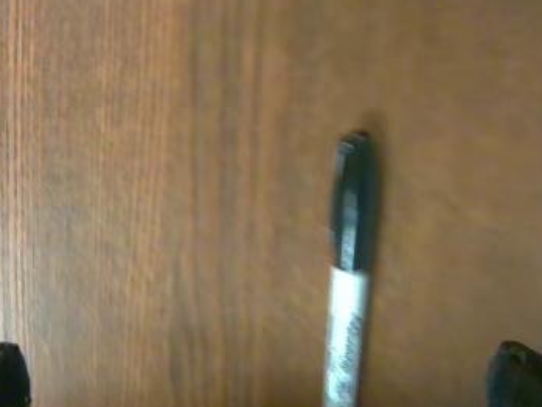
tool tip to the black-capped marker pen at <353, 198> (metres) = 0.10
